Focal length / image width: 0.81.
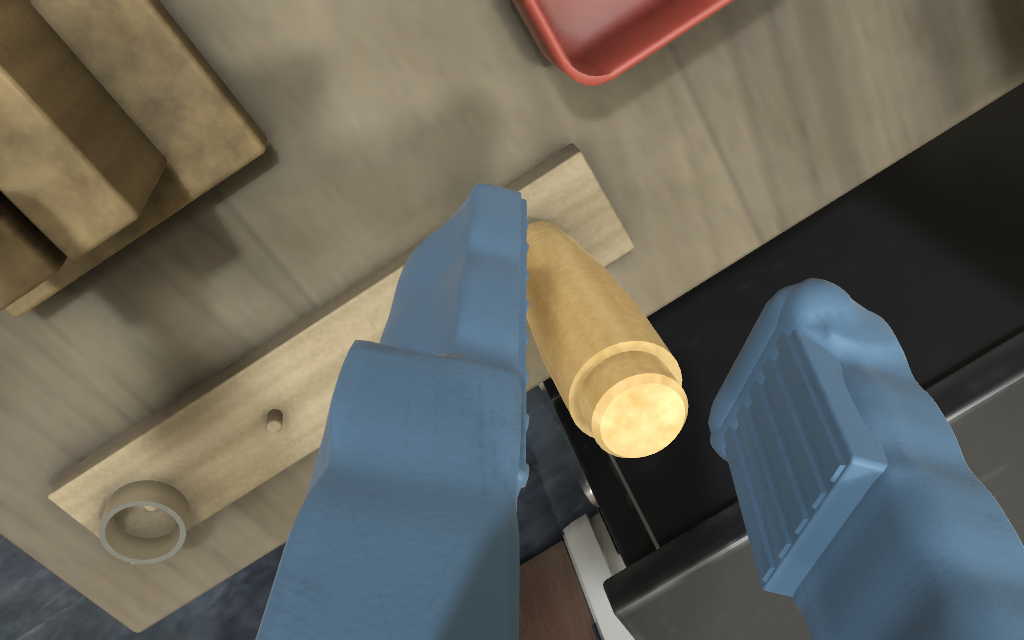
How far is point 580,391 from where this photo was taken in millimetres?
211

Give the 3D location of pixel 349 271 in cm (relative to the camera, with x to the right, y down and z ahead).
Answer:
(-5.9, -1.7, 30.2)

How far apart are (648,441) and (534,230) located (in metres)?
0.104

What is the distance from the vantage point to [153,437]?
0.303m

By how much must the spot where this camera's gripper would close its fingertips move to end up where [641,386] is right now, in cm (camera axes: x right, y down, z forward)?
(3.2, 2.4, 4.8)

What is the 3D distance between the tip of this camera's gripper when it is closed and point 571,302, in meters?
0.081

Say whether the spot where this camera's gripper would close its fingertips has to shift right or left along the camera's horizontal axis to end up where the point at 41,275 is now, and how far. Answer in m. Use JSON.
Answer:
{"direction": "left", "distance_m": 0.121}

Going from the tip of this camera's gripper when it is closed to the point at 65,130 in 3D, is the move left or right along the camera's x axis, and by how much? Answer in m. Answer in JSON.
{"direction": "left", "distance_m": 0.108}

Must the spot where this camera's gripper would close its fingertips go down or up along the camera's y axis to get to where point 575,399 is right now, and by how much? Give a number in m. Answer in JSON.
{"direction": "down", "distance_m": 0.028}

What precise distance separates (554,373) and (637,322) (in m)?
0.026

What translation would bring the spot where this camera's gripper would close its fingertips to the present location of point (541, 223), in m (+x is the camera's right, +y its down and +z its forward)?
(0.011, -0.025, 0.141)

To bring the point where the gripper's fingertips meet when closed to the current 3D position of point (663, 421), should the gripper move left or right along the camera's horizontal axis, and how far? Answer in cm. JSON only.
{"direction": "right", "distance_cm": 3.8}

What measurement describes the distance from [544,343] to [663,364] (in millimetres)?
37

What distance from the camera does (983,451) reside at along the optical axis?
384 millimetres

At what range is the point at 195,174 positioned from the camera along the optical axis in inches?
10.31

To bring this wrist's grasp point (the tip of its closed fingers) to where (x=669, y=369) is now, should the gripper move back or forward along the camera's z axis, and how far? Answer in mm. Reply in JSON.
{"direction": "forward", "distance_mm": 64}

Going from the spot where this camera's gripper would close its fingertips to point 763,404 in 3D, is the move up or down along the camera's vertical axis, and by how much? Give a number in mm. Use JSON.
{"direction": "down", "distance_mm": 22}

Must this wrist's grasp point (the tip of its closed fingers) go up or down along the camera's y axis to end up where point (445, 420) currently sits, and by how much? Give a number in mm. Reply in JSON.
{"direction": "down", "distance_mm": 19}

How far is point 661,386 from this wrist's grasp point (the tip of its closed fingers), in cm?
6.6

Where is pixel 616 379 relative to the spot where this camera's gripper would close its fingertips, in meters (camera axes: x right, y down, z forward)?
(0.026, 0.023, 0.050)
